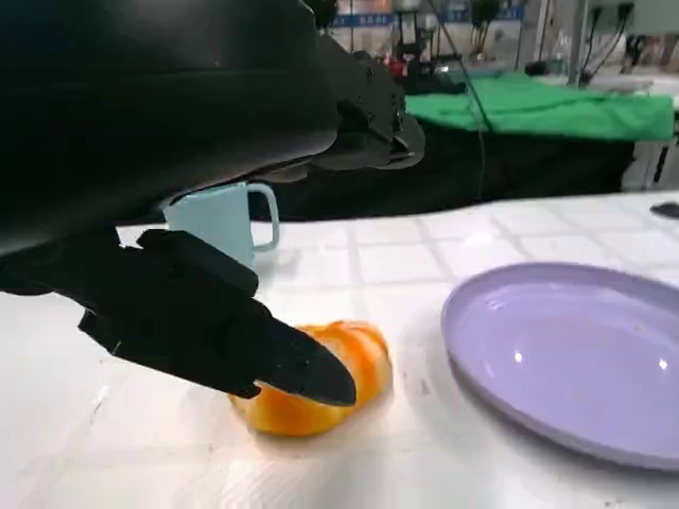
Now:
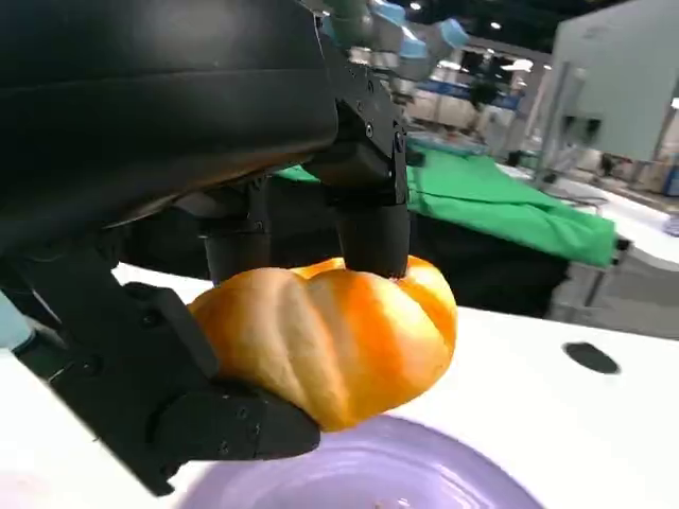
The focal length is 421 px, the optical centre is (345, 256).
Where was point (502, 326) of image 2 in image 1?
[592, 205]
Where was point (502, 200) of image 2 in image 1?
[557, 103]
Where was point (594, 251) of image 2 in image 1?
[657, 127]
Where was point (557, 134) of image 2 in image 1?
[586, 31]
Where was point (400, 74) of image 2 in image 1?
[422, 11]
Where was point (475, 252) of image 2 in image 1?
[543, 156]
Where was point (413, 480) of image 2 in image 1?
[580, 302]
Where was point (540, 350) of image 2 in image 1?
[633, 215]
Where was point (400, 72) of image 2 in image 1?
[422, 8]
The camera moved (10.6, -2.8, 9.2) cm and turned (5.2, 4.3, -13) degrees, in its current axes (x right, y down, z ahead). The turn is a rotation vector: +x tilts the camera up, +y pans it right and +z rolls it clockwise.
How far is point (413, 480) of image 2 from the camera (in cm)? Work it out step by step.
In image 1: (580, 302)
Lens distortion: small
With the camera's turn undone = (580, 302) rotated by (-5.2, -4.3, 13) degrees = (524, 386)
Parallax in x = 524 - 413 = 111 px
Pixels from centre = 524 - 345 = 179 px
Depth = (focal length × move right - pixels from centre × move ahead) / parallax = (421 × 10.6 - 179 × 9.2) / 111 = (4462.6 - 1646.8) / 111 = 2815.8 / 111 = 25.4 cm
